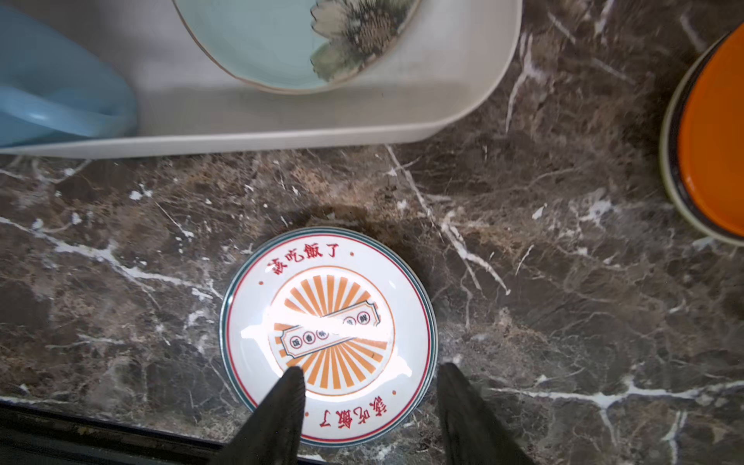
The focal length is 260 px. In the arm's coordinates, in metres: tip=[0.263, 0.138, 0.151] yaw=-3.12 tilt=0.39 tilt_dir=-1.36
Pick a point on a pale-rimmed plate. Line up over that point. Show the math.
Pale-rimmed plate: at (669, 161)
Spot straight below the gripper: (380, 282)
Offset right in the picture ≈ 0.209 m
Offset up in the picture ≈ 0.088 m
Picture right, in the arm's axes = (cos(yaw), sin(yaw)) = (cos(-3.12), sin(-3.12)) = (-1.000, -0.022)
Picture up, in the arm's axes = (-sin(yaw), cos(yaw)) = (0.022, -1.000)
Move = offset right × picture right + offset up × picture up = 0.209 × (-1.000, -0.022) + 0.088 × (0.022, -1.000) = (-0.207, -0.093) m
New position = tip + move = (0.263, 0.138) + (-0.207, -0.093) = (0.056, 0.045) m
Distance to move = √((-0.207)² + (-0.093)²) = 0.227 m
Lined up before the move (within 0.02 m)? 0.227 ≥ 0.02, so no
